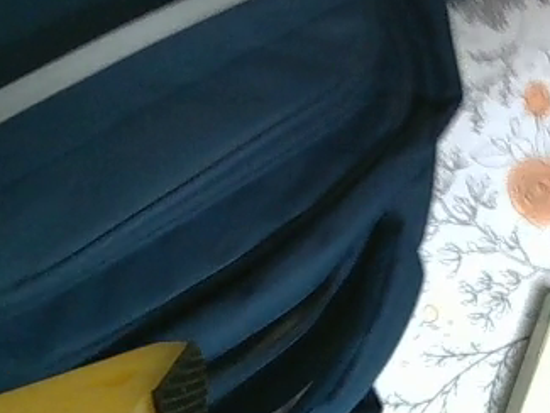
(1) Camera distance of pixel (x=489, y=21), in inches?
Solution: 14.8 inches
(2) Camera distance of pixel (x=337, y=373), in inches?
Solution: 10.0 inches
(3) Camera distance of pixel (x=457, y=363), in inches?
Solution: 13.2 inches
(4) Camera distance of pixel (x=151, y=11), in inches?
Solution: 10.1 inches
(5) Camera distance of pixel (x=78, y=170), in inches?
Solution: 9.5 inches
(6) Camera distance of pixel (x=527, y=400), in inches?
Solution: 12.8 inches
